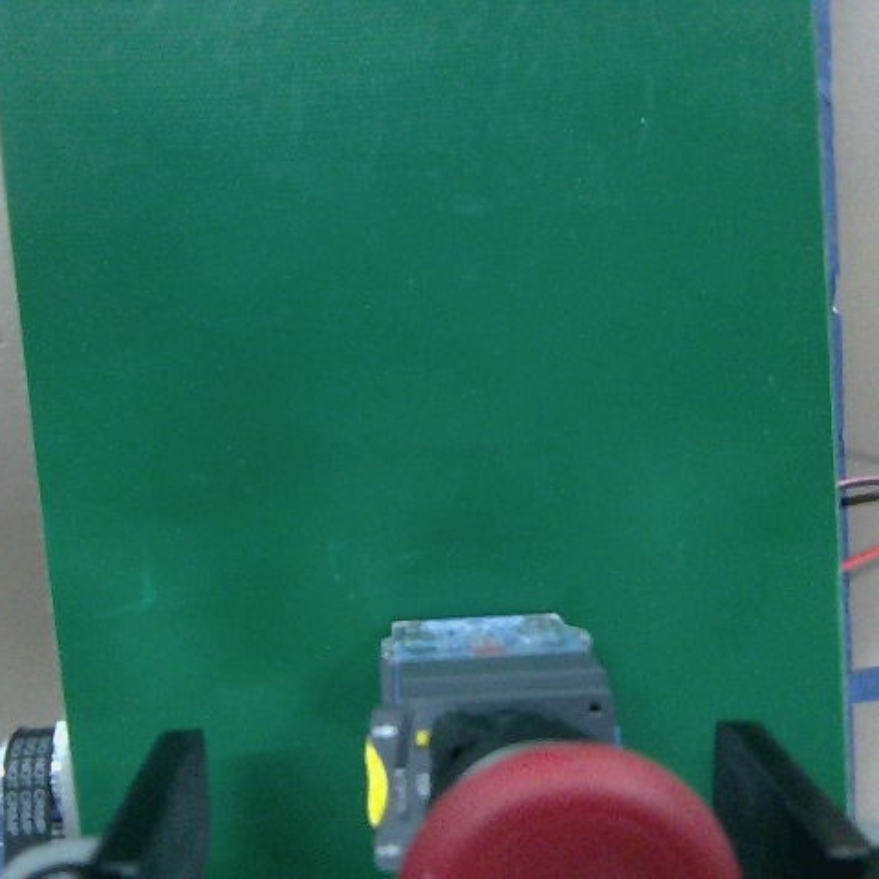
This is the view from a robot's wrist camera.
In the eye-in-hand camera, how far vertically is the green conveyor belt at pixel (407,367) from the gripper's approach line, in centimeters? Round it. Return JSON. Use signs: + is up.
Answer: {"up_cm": 7}
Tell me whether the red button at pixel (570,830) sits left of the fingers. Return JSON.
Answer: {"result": false}
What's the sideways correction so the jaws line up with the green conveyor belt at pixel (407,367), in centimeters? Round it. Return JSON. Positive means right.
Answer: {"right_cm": -1}
